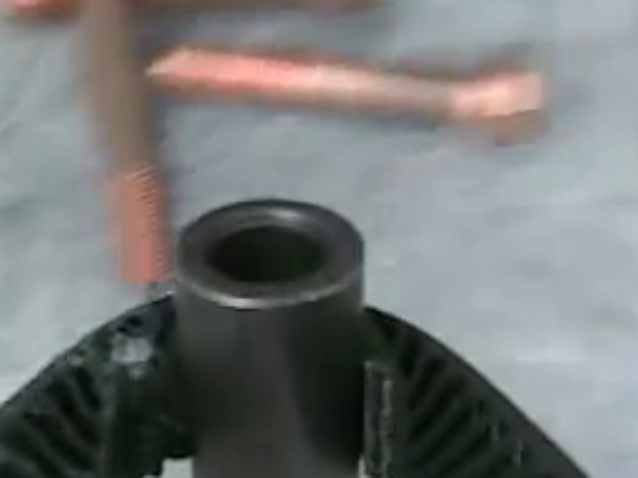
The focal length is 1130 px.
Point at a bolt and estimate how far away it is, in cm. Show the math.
Location: (497, 100)
Edge pixels: (147, 78), (545, 106)
Apparent size = √((545 - 147)² + (106 - 78)²) = 399 px
Real size ≈ 8.0 cm
Depth = focal length · real size / apparent size = 1130 · 8.0 / 399 = 22.7 cm
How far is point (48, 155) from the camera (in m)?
0.232
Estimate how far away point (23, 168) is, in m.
0.233
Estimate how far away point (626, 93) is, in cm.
22.7
